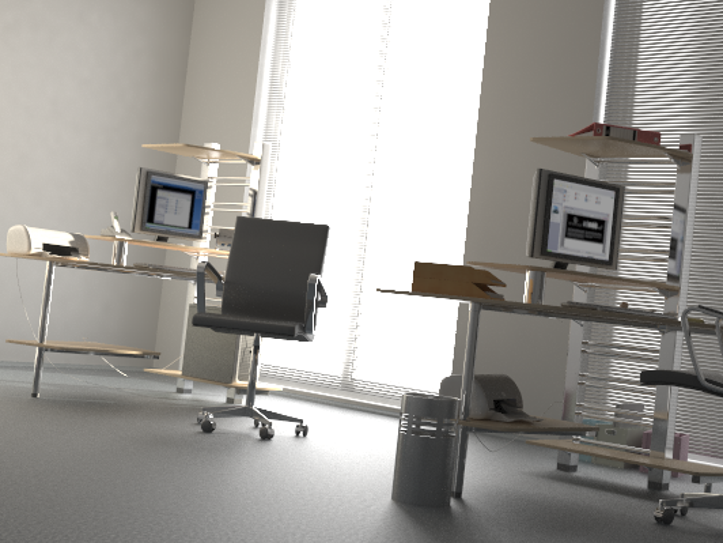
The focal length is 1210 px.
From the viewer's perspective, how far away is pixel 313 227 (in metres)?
6.09

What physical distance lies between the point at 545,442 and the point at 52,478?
7.73ft

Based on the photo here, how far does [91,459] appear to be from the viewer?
4.40 metres

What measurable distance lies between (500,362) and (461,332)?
337 mm

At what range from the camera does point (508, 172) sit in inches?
276

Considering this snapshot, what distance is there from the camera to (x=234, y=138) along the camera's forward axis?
8.66m

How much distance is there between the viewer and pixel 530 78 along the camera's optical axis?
6964 mm

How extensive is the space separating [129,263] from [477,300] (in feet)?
16.2

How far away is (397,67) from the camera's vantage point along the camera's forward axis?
25.4 feet

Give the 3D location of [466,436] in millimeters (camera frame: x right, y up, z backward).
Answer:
(386, -602, -4431)

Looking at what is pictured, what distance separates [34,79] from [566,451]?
470 cm

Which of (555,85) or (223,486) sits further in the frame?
(555,85)

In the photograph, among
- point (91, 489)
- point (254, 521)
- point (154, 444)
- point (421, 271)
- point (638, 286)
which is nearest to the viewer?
point (254, 521)

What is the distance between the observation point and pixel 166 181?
6994mm

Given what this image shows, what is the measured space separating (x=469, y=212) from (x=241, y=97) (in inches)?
90.4

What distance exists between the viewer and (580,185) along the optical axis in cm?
516

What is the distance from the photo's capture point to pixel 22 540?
296cm

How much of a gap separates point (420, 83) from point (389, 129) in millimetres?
359

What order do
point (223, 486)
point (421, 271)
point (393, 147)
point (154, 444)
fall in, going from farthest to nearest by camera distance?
1. point (393, 147)
2. point (154, 444)
3. point (421, 271)
4. point (223, 486)

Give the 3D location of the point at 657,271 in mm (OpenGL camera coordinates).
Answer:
(1566, 1, -6393)

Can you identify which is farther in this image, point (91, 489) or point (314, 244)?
point (314, 244)

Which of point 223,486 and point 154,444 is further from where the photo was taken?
point 154,444

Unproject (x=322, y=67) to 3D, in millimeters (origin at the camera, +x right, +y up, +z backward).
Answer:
(-265, 1393, -8206)
